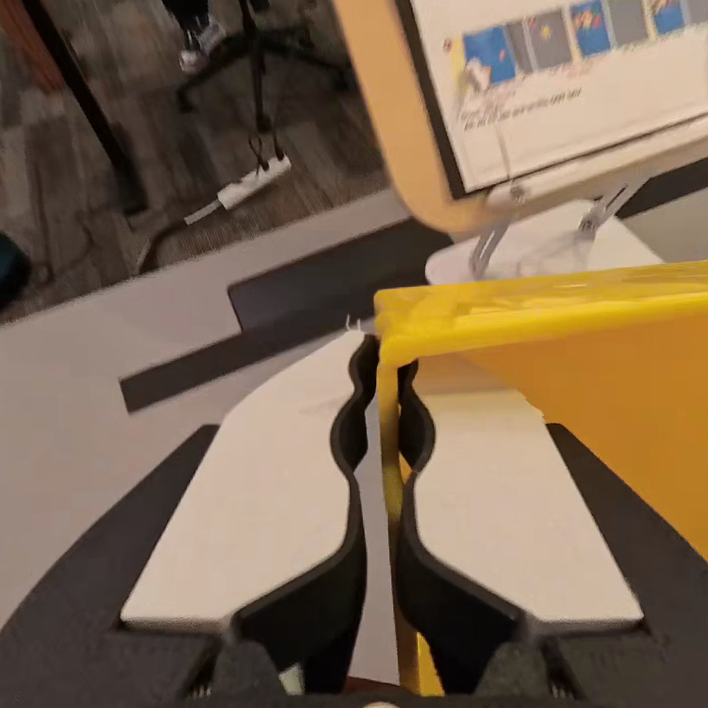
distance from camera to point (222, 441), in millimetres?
Point (222, 441) sits about 91 millimetres away.
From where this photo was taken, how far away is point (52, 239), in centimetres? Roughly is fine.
About 181 centimetres.
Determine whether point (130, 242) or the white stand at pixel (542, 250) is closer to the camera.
I'd say the white stand at pixel (542, 250).
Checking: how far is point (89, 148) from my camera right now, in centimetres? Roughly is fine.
About 211 centimetres.
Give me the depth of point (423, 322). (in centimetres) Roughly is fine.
11 centimetres from the camera.
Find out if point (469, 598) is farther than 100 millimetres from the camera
No
